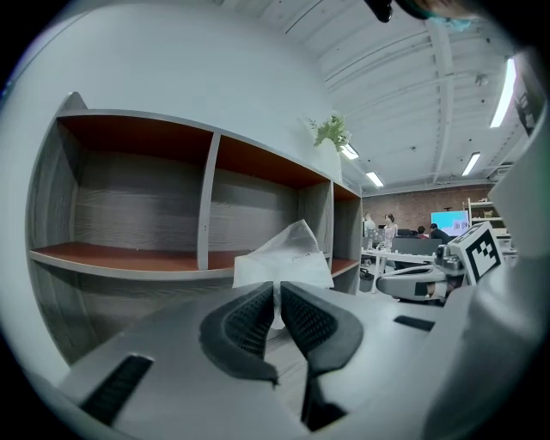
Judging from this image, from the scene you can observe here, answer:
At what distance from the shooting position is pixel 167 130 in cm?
13.7

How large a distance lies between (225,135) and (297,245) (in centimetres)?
19.2

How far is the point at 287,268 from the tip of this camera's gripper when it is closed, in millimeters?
16

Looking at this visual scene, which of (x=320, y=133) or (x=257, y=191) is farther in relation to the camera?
(x=320, y=133)

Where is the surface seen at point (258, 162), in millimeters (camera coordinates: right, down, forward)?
(-37, -125, 265)

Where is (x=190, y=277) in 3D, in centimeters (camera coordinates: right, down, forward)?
(-11.0, 7.3, 14.2)

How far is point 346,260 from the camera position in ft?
1.604

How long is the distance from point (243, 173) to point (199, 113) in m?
0.206

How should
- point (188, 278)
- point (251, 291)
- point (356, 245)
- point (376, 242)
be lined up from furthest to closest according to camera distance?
point (376, 242) → point (356, 245) → point (188, 278) → point (251, 291)

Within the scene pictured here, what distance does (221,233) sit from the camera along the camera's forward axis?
296mm

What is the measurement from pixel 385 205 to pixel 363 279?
321.6 cm

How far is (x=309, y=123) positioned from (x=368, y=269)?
10.950 ft

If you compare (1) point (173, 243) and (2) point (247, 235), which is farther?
(2) point (247, 235)

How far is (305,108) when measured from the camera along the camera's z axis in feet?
1.653

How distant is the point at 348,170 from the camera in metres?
3.228

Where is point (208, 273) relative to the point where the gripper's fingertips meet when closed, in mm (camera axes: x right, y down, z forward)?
(-99, 19, 47)

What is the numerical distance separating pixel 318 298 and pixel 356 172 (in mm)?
4140

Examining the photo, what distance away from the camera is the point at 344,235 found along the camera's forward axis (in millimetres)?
538

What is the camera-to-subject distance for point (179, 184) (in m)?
0.241

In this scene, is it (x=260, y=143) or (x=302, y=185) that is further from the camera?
(x=302, y=185)

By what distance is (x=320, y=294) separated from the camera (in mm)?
78

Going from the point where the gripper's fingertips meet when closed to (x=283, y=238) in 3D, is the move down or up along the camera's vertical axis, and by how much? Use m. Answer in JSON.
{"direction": "up", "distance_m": 0.033}

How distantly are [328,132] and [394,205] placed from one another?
15.998ft

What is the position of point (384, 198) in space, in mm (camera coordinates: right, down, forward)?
(3813, -756, 3733)

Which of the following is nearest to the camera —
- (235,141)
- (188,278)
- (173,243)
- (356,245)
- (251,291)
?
(251,291)

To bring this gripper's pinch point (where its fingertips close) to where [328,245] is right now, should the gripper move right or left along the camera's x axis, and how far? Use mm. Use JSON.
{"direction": "right", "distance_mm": 136}

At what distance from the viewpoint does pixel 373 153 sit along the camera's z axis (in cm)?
235.2
